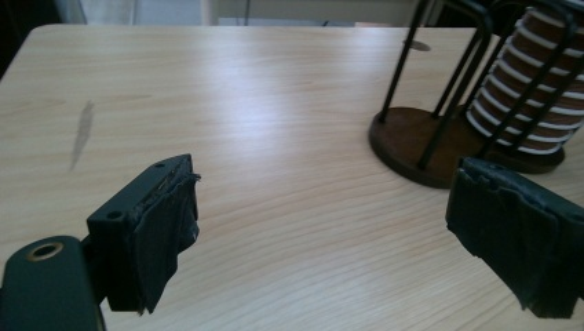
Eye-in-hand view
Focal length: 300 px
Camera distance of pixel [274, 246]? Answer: 18.6 centimeters
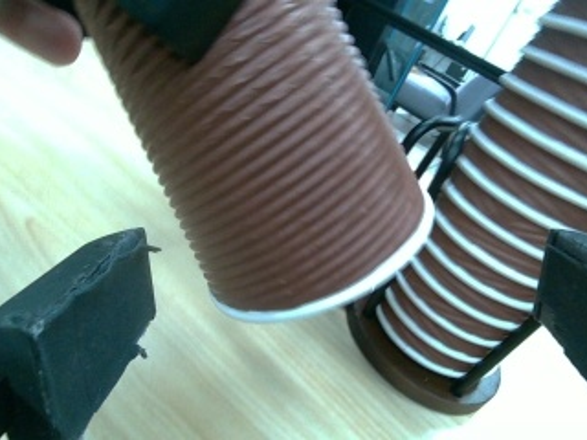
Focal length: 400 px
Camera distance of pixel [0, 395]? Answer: 6.5 centimeters
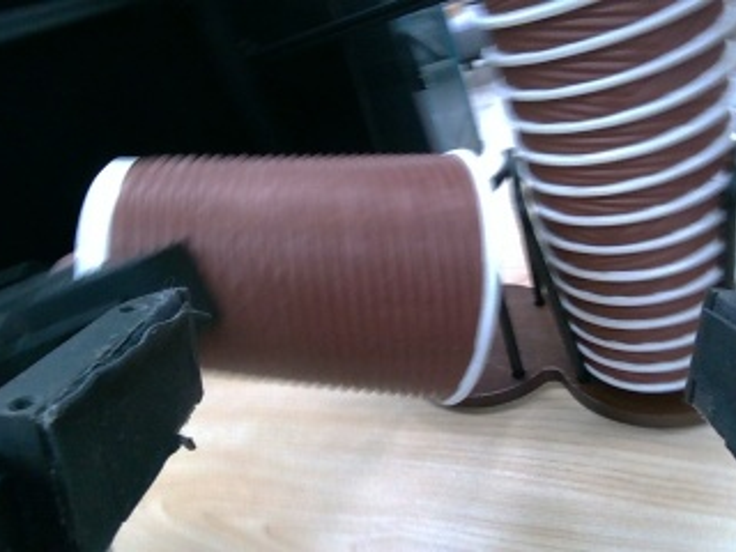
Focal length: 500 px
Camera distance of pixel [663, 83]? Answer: 16.0 centimeters
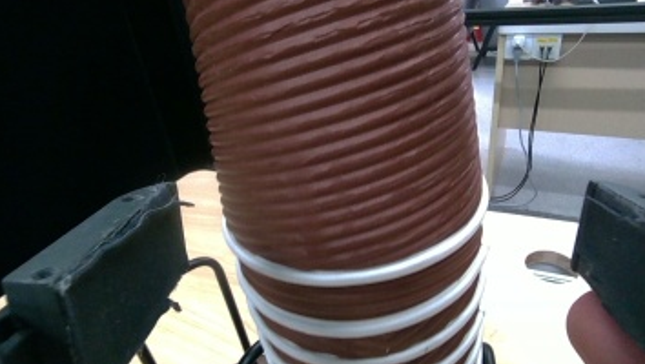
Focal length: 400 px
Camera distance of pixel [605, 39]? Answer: 116.1 centimeters
